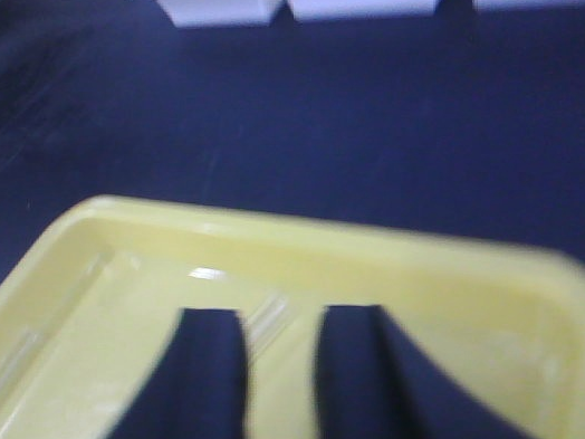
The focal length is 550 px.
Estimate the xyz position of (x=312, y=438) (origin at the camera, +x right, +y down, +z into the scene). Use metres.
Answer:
(0.008, 0.090, 0.232)

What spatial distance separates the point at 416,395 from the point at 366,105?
29.3 cm

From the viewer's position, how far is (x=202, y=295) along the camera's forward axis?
0.30m

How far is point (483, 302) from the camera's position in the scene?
214 millimetres

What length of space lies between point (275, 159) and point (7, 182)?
28.1cm

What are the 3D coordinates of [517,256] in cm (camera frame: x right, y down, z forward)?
(8.7, 1.4, 21.8)

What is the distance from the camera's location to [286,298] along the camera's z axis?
27.8 centimetres

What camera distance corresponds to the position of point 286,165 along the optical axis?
350 millimetres

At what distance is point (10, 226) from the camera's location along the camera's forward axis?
441 mm

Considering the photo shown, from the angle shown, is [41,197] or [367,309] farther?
[41,197]

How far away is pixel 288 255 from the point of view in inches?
10.31

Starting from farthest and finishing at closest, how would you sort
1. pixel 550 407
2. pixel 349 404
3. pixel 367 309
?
pixel 550 407
pixel 367 309
pixel 349 404

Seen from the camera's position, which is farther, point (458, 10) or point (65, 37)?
point (65, 37)

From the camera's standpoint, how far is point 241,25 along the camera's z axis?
1.640 feet

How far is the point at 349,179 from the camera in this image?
319mm

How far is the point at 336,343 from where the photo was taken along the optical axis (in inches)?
3.81

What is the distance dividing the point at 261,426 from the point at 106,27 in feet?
1.83

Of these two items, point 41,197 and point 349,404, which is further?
point 41,197

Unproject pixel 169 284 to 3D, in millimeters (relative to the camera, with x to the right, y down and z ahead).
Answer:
(-72, 38, 321)

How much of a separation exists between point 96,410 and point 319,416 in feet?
0.78

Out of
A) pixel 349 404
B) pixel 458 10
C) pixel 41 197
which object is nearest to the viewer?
pixel 349 404

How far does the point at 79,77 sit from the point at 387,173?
413mm

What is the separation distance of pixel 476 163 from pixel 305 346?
0.13 metres
